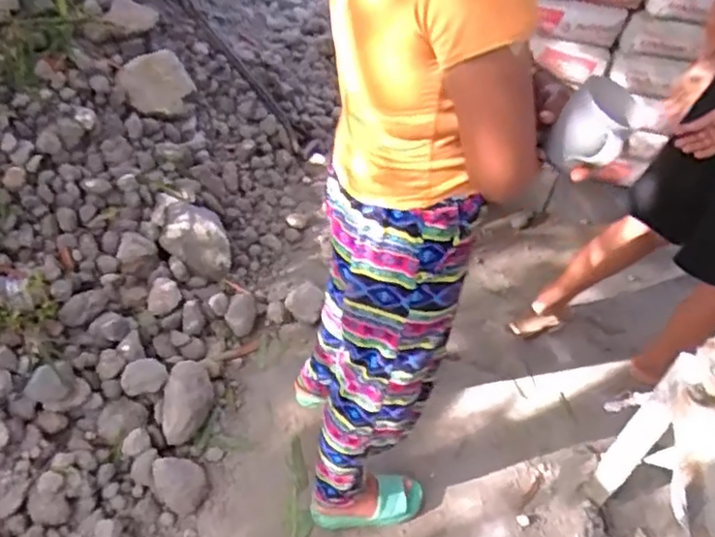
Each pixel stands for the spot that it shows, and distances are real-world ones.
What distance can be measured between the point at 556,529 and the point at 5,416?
49.41 inches

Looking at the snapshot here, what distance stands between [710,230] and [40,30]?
6.221ft

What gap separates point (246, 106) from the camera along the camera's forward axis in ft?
7.663

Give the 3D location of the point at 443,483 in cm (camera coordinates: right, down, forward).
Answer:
(20.0, 50.6, 156.1)

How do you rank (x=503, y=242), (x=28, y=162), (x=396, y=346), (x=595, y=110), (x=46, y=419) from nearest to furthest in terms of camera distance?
(x=595, y=110)
(x=396, y=346)
(x=46, y=419)
(x=28, y=162)
(x=503, y=242)

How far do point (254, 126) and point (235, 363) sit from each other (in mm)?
962

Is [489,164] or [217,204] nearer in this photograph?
[489,164]

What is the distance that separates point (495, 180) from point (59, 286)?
120.3cm

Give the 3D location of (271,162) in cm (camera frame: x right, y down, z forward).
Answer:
(-30.3, -37.4, 229.0)

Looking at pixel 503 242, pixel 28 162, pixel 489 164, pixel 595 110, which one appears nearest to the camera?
pixel 595 110

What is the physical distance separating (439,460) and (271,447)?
1.335 ft

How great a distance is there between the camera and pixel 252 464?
155.0 cm

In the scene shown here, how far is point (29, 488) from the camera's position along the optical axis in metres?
1.319

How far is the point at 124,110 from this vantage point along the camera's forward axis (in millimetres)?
1999

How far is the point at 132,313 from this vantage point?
1.737 m

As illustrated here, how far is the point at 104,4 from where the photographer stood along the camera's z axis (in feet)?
7.024

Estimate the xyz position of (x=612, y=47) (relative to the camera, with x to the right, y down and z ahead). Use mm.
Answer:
(706, -615, 1863)

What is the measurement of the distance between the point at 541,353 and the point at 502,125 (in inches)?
49.45

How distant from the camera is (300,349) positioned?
5.978ft

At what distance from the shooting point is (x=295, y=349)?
182.4cm

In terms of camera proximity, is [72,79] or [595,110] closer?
[595,110]

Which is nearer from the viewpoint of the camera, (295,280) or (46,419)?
(46,419)

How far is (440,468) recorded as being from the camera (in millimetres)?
1587
